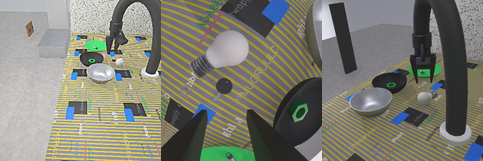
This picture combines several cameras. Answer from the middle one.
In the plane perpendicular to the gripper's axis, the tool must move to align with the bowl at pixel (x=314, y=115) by 20.5 centimeters to the right and 4.0 centimeters down.
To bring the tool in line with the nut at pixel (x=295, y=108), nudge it right.
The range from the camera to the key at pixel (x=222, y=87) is 14.8 centimeters.
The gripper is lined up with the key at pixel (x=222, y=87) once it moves 0.6 centimeters to the left and 2.3 centimeters up.
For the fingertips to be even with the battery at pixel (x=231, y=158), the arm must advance 2.9 centimeters.
